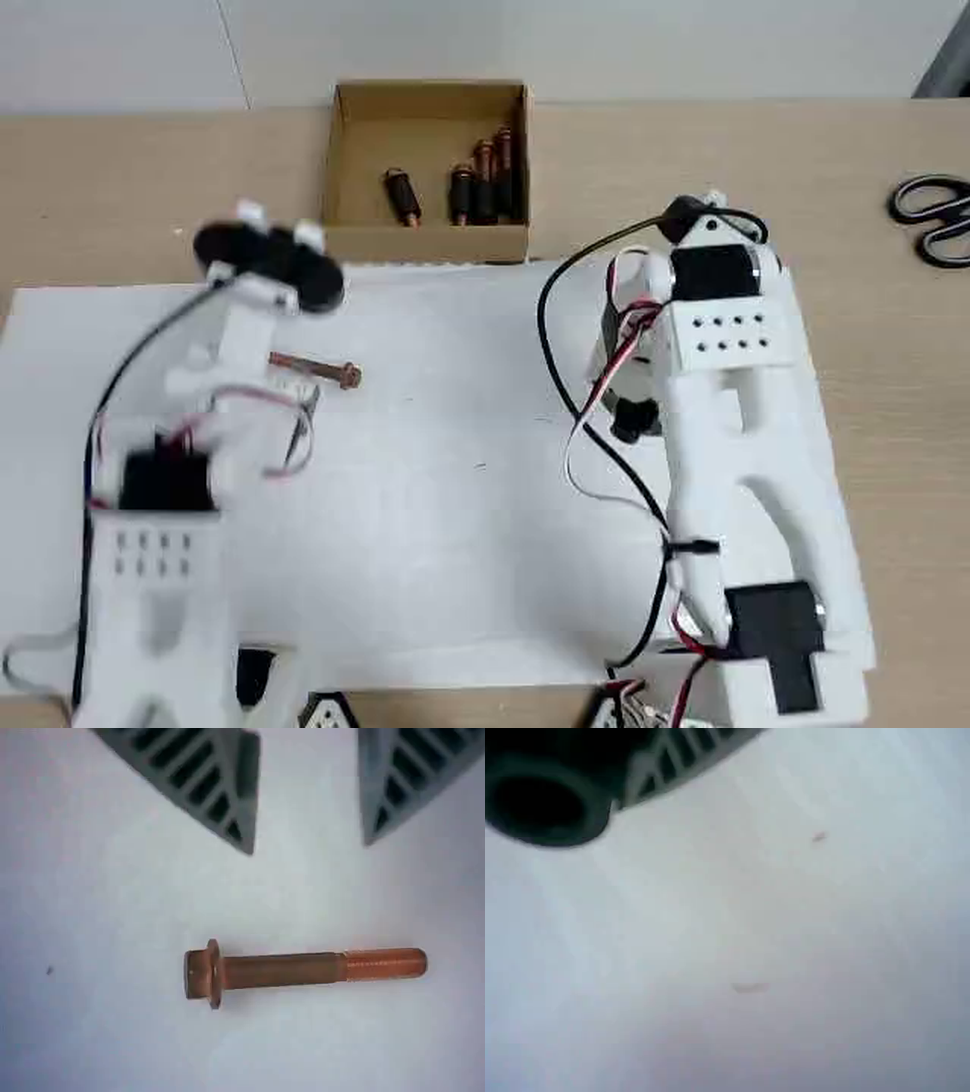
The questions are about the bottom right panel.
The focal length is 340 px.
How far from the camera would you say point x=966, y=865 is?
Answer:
194 mm
